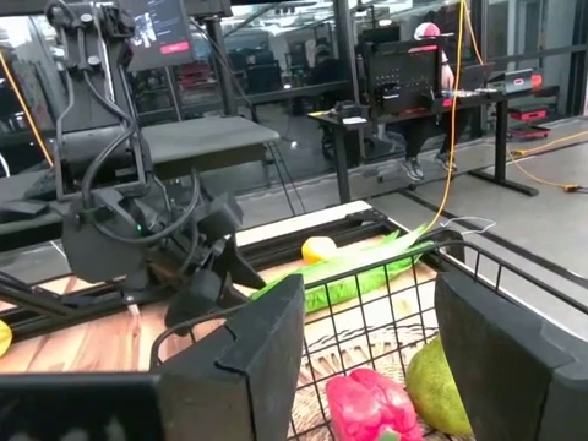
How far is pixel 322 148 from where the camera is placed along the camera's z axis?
3670 mm

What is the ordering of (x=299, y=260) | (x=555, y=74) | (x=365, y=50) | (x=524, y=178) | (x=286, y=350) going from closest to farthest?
(x=286, y=350)
(x=299, y=260)
(x=365, y=50)
(x=524, y=178)
(x=555, y=74)

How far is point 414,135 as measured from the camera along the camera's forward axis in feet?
8.350

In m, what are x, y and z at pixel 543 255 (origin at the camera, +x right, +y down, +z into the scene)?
(1.316, 0.185, 1.957)

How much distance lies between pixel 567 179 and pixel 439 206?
109.3cm

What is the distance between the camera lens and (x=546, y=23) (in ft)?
12.342

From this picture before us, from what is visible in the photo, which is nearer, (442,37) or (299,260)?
(299,260)

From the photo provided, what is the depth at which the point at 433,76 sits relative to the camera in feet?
7.211

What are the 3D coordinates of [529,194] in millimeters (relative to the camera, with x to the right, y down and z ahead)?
(1692, -189, 2672)

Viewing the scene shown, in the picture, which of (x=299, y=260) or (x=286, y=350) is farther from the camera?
(x=299, y=260)

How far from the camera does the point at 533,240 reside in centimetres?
210.0

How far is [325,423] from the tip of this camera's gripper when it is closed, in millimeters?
289

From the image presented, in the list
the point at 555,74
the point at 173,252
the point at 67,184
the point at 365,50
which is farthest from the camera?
the point at 555,74

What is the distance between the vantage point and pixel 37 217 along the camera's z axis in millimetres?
859

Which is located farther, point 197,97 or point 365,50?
point 197,97

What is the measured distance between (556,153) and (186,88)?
3241mm

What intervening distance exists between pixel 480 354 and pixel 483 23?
437.7cm

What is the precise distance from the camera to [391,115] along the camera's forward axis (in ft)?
7.158

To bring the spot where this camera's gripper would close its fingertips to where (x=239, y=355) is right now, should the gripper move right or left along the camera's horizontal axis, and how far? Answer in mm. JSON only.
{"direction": "left", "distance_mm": 31}

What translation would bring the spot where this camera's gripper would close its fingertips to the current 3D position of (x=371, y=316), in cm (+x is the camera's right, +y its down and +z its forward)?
(7.1, 9.7, 36.3)

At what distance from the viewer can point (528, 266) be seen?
188.7 centimetres

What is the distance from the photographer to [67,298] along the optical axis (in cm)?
58.9

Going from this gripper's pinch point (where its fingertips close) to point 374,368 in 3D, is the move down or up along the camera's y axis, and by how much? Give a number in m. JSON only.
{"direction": "down", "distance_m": 0.122}

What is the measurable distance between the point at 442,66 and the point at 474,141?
1768 mm

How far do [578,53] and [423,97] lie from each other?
308.5 cm

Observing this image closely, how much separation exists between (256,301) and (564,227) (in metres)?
2.644

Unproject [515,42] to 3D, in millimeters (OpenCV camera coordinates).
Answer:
(2215, -1791, 3732)
